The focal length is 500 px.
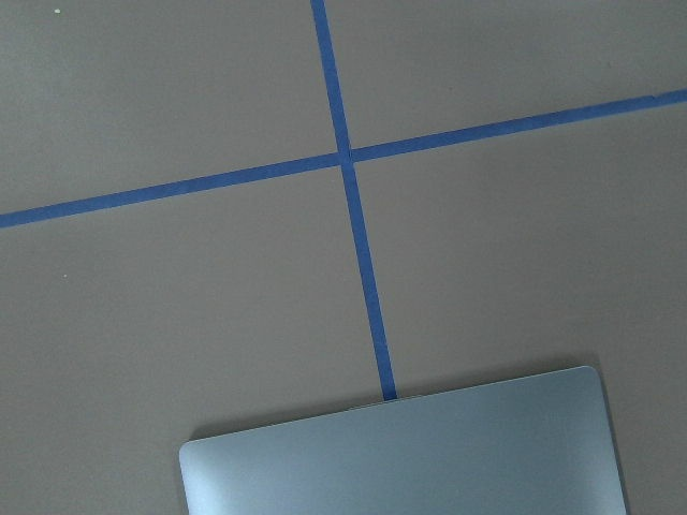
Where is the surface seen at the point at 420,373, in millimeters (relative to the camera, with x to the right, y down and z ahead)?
(56, 83, 367)

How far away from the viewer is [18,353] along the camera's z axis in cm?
37.1

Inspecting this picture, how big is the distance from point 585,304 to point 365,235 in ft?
0.555

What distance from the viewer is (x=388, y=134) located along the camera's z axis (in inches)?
14.65

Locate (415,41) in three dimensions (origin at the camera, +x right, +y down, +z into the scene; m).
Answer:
(0.054, -0.164, 0.374)

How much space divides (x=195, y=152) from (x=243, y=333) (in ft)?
0.457

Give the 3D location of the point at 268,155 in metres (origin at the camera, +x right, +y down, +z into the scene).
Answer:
(-0.056, -0.079, 0.373)

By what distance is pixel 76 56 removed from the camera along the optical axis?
37.7 cm

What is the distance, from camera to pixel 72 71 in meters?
0.377

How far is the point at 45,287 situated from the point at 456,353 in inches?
12.19

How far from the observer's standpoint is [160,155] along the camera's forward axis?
0.374 metres

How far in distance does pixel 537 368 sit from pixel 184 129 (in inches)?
12.45

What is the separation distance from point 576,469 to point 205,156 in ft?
1.163

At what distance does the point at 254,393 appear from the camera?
36.8cm

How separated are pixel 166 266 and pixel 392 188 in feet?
0.582

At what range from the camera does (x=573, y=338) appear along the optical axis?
1.201 ft

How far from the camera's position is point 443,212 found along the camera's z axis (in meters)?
0.370

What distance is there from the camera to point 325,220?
37.1 cm
